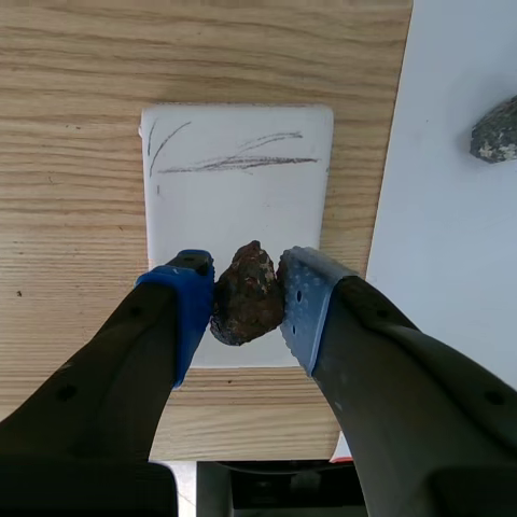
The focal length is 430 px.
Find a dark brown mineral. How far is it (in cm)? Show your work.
Pixel: (249, 293)
Edges: (227, 268), (261, 335)
Apparent span = √((261 − 227)² + (335 − 268)²) = 75 px
Real span ≈ 2.4 cm
Distance from the camera = focal length × real span ÷ apparent span = 430 × 2.4 ÷ 75 = 13.8 cm
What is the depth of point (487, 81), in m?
0.144
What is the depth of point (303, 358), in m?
0.125
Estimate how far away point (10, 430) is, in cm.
6.7
